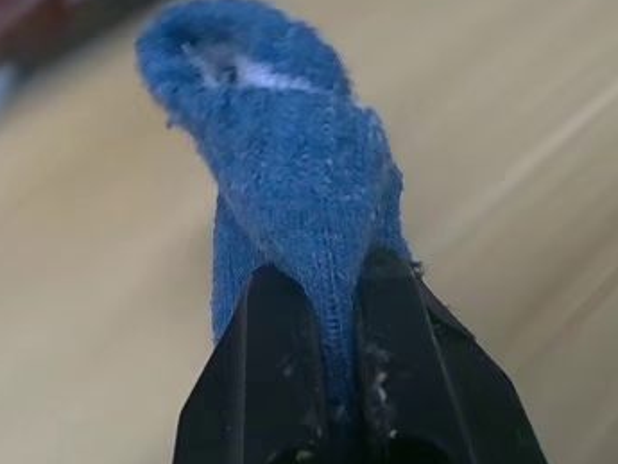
more remote of the surface at (583, 49) and the sock at (303, 176) - The surface at (583, 49).
the surface at (545, 294) depth (from camera) - 16 cm.
the surface at (266, 260) depth - 8 cm.
